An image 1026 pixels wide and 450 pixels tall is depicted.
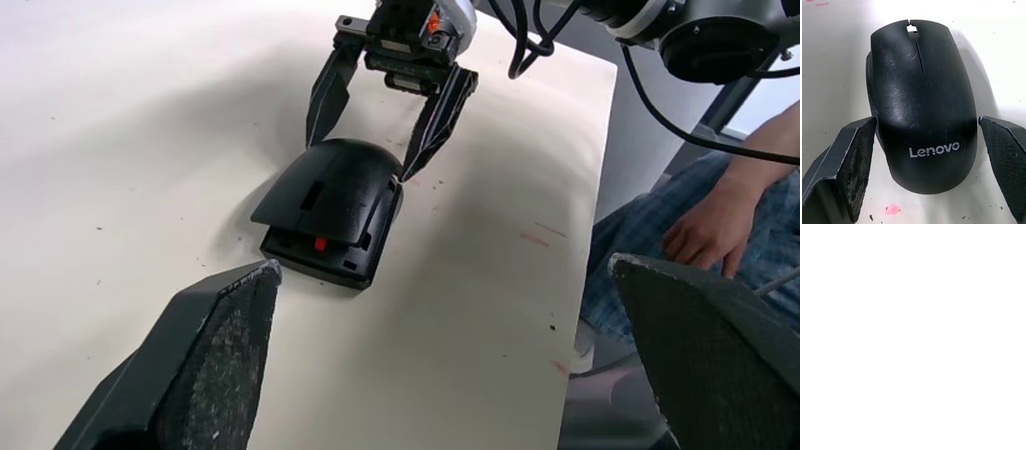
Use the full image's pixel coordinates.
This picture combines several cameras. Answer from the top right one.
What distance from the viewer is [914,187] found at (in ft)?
0.326

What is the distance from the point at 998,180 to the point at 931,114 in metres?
0.045

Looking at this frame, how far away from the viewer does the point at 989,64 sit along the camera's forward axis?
138 mm

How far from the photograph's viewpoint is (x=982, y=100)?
12.9 centimetres

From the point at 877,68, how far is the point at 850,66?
0.177 ft

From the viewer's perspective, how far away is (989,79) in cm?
13.4

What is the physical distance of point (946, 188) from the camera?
10.0 cm

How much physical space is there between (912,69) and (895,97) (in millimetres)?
20

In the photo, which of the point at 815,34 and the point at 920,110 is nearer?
the point at 920,110

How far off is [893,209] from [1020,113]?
103 mm

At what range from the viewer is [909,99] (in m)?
0.100

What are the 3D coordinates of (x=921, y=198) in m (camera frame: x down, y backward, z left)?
(0.053, -0.112, -0.005)

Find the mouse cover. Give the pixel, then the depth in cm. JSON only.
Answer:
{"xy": [922, 112], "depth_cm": 9.7}

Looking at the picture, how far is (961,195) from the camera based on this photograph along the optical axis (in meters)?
0.109

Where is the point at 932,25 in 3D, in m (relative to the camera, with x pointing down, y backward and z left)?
(-0.059, -0.125, -0.012)

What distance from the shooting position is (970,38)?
0.150 m

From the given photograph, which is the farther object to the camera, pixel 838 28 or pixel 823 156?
pixel 838 28

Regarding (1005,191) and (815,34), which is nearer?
(1005,191)
